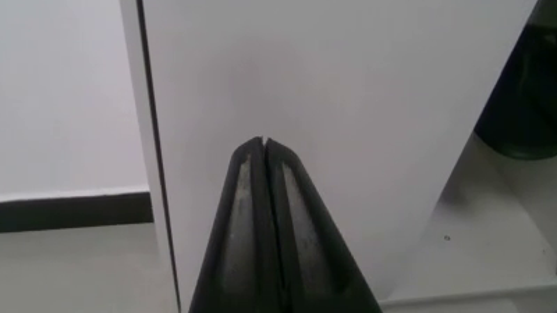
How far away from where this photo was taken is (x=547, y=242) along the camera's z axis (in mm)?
554

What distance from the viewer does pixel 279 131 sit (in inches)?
10.99

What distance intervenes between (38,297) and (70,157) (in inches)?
7.46

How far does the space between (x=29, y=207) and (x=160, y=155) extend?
43.6cm

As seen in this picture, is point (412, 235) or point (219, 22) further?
point (412, 235)

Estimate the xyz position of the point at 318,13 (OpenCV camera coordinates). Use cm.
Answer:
(1.9, -7.1, 23.3)

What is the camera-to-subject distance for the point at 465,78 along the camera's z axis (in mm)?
287

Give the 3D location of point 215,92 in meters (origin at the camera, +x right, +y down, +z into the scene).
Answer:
(-0.035, -0.035, 0.250)

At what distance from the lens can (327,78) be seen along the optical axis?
0.26 m

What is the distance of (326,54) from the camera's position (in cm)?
25.1

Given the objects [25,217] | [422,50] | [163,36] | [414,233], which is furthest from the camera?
[25,217]

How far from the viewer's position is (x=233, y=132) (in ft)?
0.89

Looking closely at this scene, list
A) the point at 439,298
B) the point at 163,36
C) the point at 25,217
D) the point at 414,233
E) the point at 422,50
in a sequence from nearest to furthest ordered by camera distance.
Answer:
the point at 163,36 < the point at 422,50 < the point at 414,233 < the point at 439,298 < the point at 25,217

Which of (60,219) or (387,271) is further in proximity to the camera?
(60,219)

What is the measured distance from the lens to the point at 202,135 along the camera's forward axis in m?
0.27

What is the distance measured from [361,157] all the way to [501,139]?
0.440ft

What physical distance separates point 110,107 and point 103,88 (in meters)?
0.03

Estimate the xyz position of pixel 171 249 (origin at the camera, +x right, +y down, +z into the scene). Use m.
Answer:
(-0.081, 0.070, 0.335)

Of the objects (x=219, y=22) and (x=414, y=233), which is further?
(x=414, y=233)

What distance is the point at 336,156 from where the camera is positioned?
307 millimetres

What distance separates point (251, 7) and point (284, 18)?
0.73 inches

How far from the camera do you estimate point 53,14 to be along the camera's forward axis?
1.460ft

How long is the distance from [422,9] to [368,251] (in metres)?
0.22
